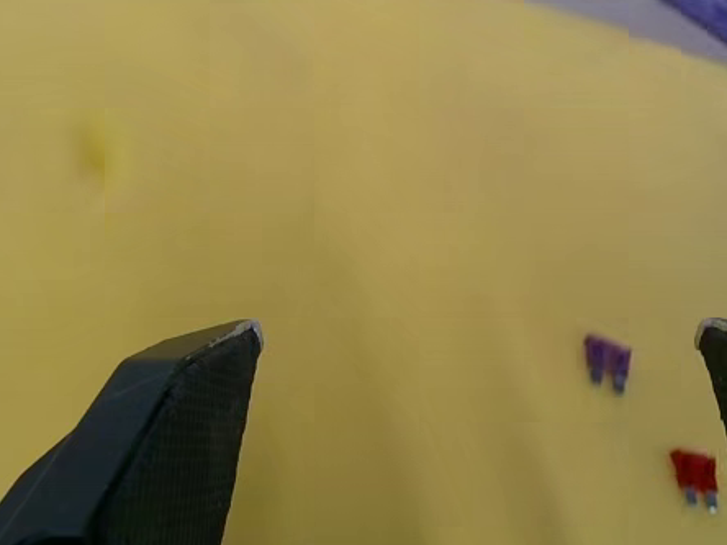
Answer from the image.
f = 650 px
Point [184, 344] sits nine centimetres from the camera.
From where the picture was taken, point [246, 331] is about ten centimetres away.
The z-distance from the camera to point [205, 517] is eight centimetres.
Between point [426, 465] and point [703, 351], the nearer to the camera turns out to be point [703, 351].
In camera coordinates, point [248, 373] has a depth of ten centimetres.
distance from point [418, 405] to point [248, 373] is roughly nine centimetres
